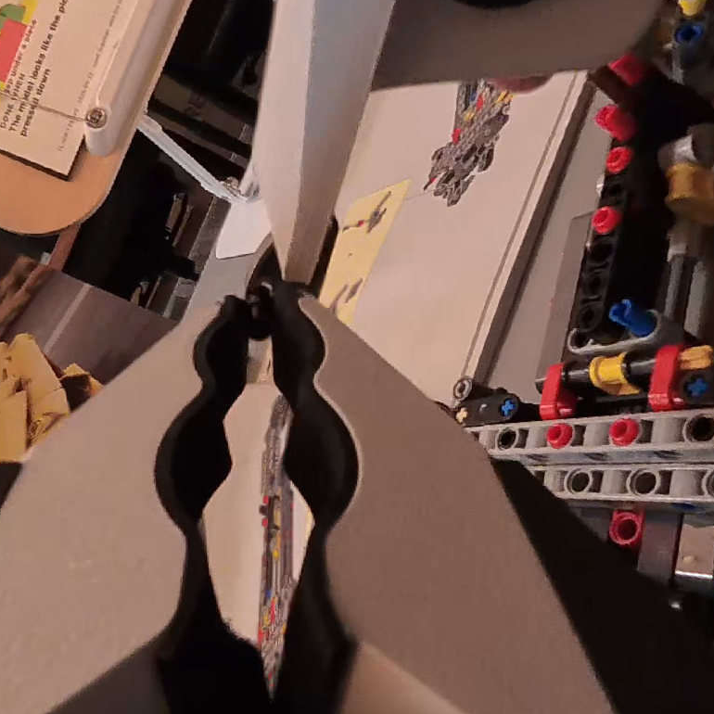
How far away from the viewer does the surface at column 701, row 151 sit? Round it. About 7 inches.
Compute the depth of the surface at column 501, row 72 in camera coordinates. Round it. About 5 inches.
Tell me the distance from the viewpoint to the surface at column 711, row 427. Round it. About 6 inches.
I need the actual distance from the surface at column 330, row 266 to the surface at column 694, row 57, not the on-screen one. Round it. About 8 inches.
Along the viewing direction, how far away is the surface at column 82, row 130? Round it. About 16 inches.
